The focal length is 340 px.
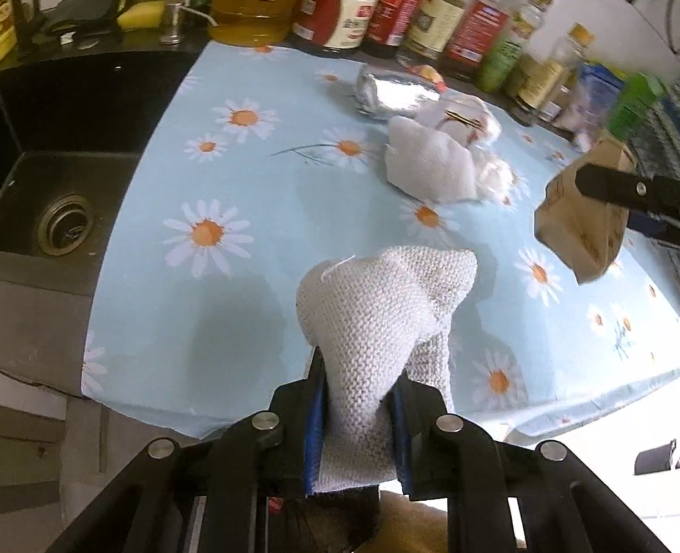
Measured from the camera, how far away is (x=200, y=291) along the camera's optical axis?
213mm

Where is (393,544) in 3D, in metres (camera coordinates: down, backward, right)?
(0.389, -0.381, 0.071)

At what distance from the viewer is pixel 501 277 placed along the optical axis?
287 millimetres

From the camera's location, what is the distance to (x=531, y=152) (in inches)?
16.47

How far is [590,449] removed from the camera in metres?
1.157

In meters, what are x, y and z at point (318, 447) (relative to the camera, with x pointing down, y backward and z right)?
(0.046, -0.084, -0.006)

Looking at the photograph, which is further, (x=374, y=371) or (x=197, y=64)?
(x=197, y=64)

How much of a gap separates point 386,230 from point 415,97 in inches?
6.04

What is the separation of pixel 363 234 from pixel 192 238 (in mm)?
129

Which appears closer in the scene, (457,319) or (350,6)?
(457,319)

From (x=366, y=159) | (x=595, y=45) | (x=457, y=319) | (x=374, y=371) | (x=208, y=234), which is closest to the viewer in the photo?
(x=374, y=371)

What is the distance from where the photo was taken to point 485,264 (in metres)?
0.288

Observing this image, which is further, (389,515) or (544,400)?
(389,515)

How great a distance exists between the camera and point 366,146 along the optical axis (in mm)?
317

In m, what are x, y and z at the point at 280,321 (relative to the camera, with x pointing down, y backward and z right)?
(0.029, -0.218, -0.039)

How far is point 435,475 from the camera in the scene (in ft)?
0.211

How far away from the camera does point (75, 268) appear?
1.226 feet

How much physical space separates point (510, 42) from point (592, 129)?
23.4cm

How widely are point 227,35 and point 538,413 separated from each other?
53.9 cm

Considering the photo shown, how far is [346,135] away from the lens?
0.317 m

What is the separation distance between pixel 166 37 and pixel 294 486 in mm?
493

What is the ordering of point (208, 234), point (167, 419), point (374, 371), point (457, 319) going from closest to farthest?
point (374, 371)
point (167, 419)
point (208, 234)
point (457, 319)

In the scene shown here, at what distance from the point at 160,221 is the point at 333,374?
197mm
